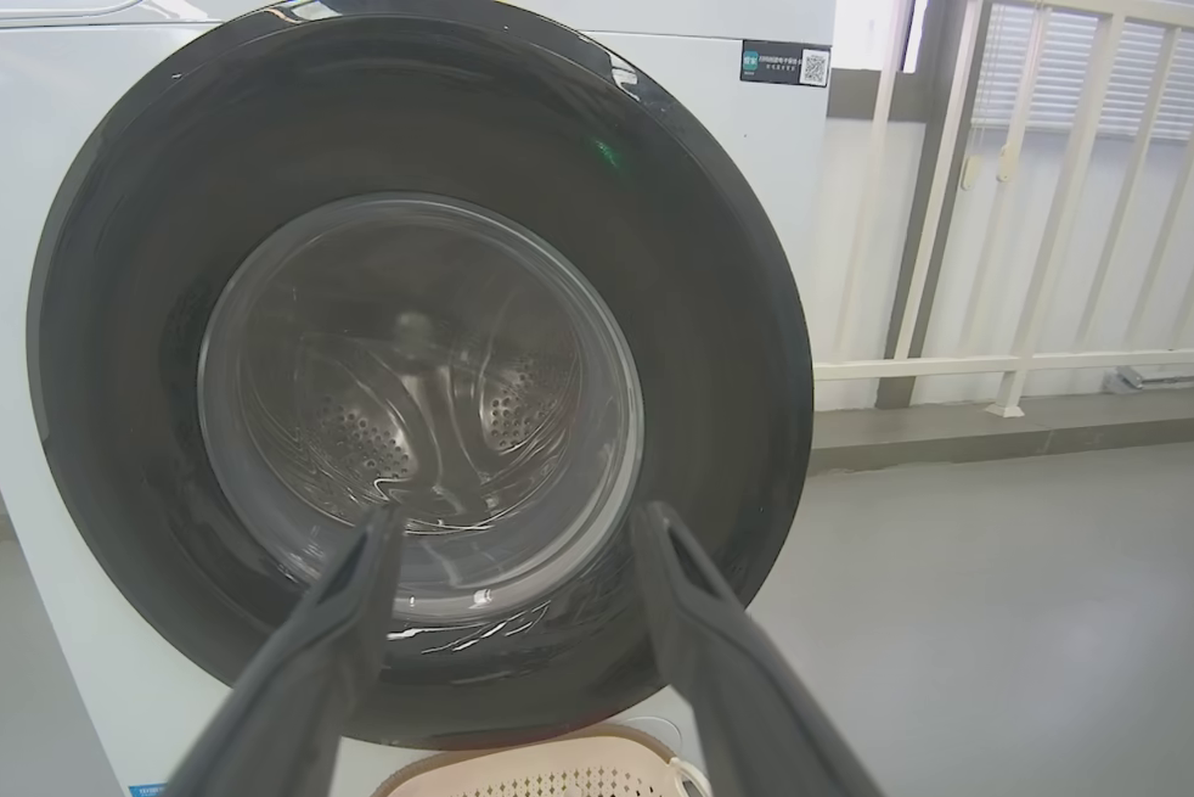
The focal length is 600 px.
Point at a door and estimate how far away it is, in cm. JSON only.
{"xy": [713, 364], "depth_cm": 36.0}
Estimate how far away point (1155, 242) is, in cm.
146.8
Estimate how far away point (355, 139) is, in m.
0.323
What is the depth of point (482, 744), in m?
0.445
